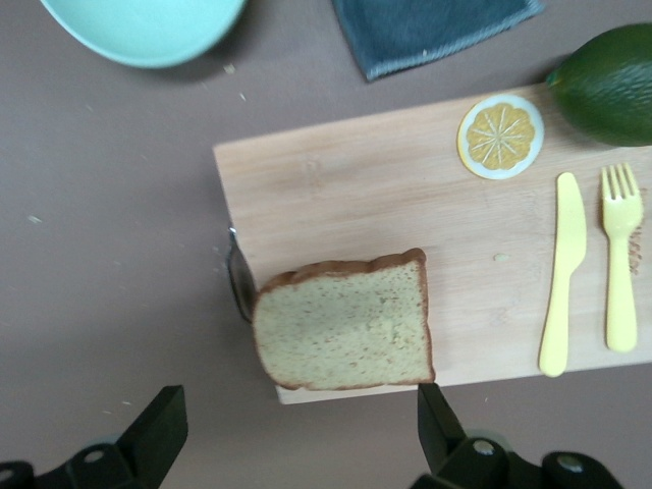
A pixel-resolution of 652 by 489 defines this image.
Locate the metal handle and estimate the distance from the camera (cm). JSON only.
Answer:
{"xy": [236, 280], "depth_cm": 33.5}

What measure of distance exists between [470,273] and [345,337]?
0.370 feet

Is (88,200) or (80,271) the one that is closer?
(88,200)

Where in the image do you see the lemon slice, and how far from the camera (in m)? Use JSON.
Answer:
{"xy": [499, 136], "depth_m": 0.276}

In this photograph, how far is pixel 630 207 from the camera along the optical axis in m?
0.28

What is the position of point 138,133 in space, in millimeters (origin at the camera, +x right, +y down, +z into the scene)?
(-143, -84, 295)

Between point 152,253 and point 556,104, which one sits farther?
point 152,253

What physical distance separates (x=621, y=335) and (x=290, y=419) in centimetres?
30.0

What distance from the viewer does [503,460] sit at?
0.10m

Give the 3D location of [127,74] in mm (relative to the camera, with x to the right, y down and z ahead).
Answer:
(-144, -123, 281)

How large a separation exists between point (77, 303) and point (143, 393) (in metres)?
0.11

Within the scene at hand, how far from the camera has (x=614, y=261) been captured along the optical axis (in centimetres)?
30.2

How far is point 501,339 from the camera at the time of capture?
0.33 meters

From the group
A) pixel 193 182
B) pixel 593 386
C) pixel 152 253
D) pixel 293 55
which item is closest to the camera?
pixel 293 55

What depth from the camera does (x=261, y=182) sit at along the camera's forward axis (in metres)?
0.30

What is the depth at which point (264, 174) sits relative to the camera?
0.30 metres

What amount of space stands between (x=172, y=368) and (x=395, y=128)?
0.953 ft

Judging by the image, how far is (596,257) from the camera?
11.93 inches

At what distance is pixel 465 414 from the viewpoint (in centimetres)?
36.8
